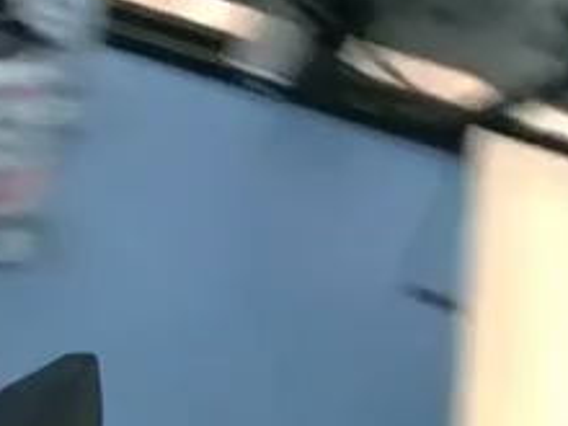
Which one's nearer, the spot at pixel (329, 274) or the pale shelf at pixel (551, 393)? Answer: Closer: the pale shelf at pixel (551, 393)
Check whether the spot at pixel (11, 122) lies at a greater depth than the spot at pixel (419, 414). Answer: no
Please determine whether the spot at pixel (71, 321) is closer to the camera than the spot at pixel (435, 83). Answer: yes
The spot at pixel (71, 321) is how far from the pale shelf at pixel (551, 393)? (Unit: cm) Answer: About 32.8 centimeters, straight-line.
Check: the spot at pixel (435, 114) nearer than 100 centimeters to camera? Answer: yes
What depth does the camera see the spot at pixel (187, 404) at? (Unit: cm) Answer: Roughly 54.8 centimeters from the viewpoint.
